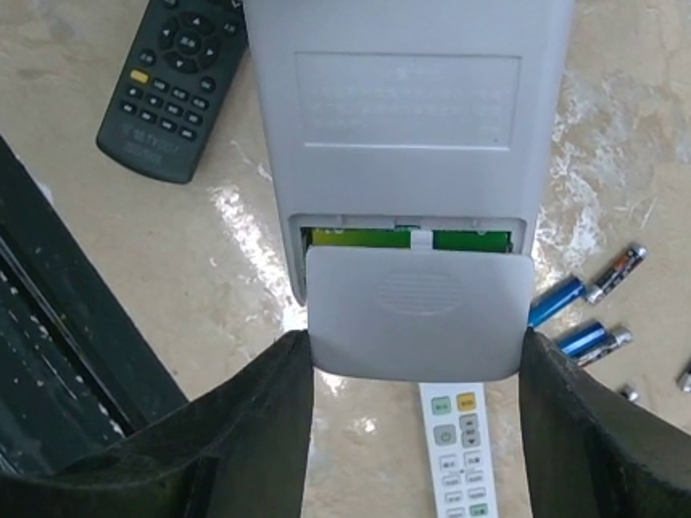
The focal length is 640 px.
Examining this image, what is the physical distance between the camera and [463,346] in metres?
0.138

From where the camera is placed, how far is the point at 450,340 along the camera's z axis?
13.8cm

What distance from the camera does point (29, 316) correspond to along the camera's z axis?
0.358 meters

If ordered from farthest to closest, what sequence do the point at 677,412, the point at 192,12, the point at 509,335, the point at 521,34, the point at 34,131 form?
1. the point at 677,412
2. the point at 34,131
3. the point at 192,12
4. the point at 509,335
5. the point at 521,34

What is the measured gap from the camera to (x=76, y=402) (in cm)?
36.6

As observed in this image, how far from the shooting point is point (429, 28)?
3.95 inches

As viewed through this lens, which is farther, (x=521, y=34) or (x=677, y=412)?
(x=677, y=412)

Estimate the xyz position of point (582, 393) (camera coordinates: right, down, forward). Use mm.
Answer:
(38, 21, 97)

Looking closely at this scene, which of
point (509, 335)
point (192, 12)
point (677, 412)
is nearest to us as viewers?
point (509, 335)

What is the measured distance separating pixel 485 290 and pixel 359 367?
35mm

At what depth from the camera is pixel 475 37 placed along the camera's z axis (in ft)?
0.330

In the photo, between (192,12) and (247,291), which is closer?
(192,12)

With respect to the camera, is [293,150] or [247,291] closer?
[293,150]

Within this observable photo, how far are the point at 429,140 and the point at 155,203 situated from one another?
10.04 inches

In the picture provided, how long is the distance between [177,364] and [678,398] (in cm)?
29.3

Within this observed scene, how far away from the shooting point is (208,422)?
9.2 centimetres

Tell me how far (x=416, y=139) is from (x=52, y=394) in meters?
0.319

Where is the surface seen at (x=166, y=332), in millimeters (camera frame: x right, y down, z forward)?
(-96, 40, 359)

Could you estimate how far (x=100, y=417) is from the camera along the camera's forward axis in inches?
14.50

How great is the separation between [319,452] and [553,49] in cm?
31.3

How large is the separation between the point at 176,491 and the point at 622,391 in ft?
1.145

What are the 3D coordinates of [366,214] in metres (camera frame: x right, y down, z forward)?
(0.004, -0.009, 0.127)

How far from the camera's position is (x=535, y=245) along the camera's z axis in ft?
1.119
